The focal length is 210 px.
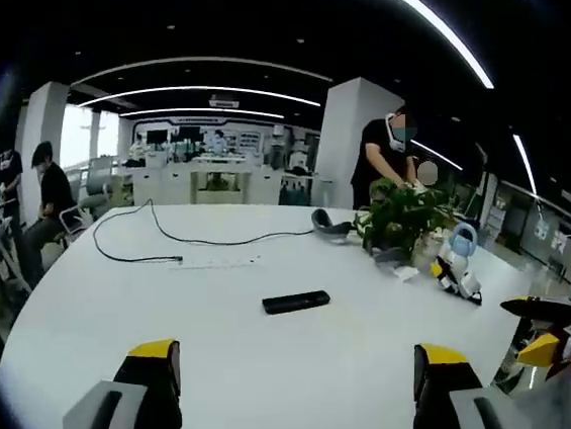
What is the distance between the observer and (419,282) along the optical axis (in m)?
0.54

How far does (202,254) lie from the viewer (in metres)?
0.58

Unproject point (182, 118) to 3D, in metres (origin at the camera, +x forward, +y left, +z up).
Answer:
(4.843, 2.766, 2.617)

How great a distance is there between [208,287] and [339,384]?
0.34m

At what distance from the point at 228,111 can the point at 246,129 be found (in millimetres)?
710

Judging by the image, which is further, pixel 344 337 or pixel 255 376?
pixel 344 337

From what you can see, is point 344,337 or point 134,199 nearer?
point 344,337

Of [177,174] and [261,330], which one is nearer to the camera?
[261,330]

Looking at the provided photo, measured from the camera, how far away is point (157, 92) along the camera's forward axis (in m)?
4.25

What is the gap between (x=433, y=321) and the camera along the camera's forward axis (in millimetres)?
372

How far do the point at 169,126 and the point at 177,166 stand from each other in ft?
10.15

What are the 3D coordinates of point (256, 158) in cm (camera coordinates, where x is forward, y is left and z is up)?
(330.8, 47.0, 89.8)

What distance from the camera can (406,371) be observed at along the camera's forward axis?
0.25 meters

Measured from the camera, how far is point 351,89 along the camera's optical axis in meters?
2.60

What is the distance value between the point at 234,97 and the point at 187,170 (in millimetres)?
3777

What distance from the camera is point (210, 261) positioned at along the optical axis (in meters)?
0.55

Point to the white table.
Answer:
[116, 303]

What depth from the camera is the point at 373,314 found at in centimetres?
40.5
